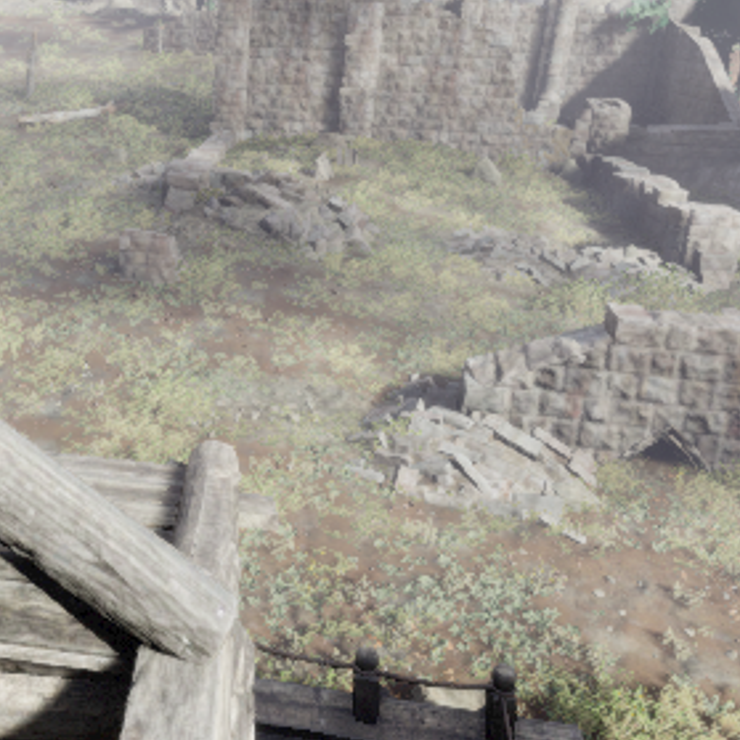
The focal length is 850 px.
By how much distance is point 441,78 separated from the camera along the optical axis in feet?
107

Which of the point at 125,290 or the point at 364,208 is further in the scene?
the point at 364,208

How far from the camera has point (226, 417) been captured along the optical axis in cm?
1554

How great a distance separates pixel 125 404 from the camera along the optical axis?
49.9 ft

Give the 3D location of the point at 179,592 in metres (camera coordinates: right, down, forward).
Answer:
(-0.90, 0.99, 4.02)

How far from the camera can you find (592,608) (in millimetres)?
12964

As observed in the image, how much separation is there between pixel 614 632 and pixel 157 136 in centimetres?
2764

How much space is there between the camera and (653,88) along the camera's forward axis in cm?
4180

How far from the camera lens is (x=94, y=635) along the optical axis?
4.13 metres

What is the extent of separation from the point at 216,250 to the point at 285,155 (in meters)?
10.3

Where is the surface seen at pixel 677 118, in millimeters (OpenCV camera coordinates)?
(12939, -11185, 38938)

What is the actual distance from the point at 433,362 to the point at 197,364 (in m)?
5.16

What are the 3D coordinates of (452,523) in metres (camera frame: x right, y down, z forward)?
(1.09, 2.20, 14.15)

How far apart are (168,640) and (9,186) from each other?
25.7 metres

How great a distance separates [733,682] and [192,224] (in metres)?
15.2

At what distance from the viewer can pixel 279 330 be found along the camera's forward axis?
18626mm

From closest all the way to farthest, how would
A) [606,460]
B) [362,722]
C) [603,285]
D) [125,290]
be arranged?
[362,722] < [606,460] < [125,290] < [603,285]

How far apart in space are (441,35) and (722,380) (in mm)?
20798

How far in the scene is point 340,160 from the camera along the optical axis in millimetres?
27992

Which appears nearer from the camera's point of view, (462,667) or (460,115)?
(462,667)

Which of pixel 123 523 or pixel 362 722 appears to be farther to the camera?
pixel 362 722

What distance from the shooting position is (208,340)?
58.2 feet

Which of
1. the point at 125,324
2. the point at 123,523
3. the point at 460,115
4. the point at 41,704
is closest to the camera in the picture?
the point at 123,523
